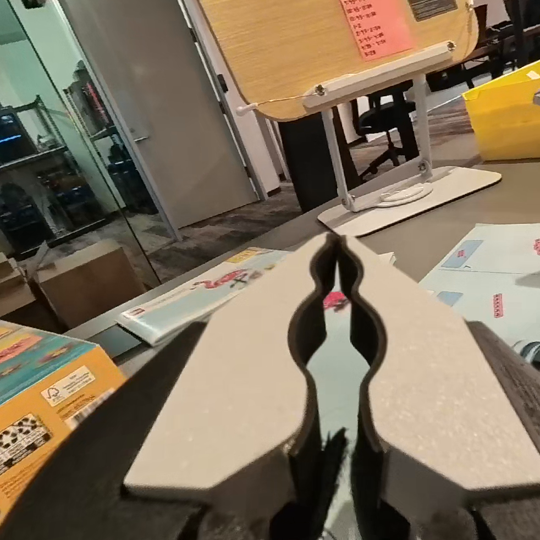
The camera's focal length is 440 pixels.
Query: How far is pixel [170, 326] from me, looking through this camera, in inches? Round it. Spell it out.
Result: eighteen inches
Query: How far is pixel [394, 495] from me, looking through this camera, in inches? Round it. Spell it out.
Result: three inches
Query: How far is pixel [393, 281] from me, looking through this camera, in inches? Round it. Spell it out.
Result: four inches
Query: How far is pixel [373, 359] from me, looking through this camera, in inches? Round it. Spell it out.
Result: four inches
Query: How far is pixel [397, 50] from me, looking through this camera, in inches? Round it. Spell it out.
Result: twenty-one inches
